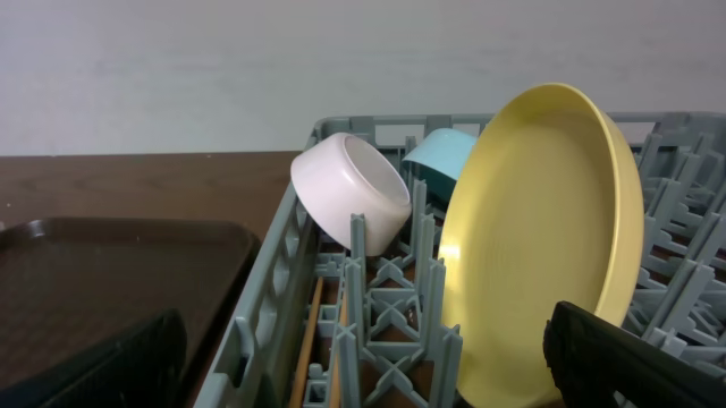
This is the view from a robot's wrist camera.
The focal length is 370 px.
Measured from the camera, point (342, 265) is 344 millimeters away.
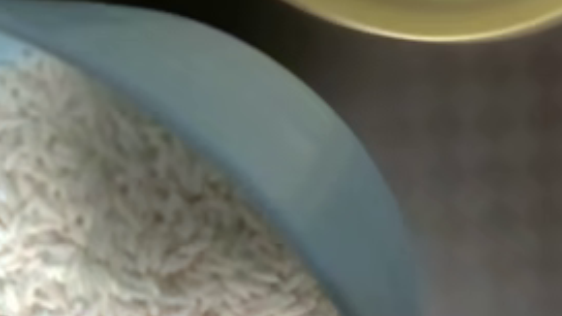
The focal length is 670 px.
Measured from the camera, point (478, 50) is 213 millimeters away.
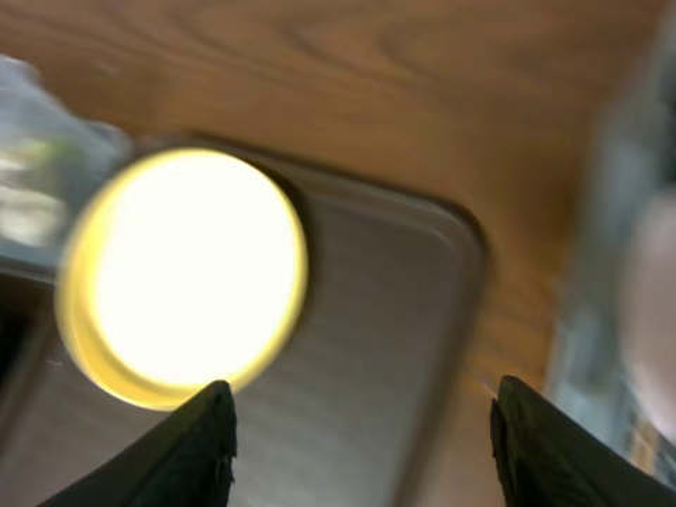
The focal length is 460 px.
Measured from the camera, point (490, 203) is 311 millimeters away.
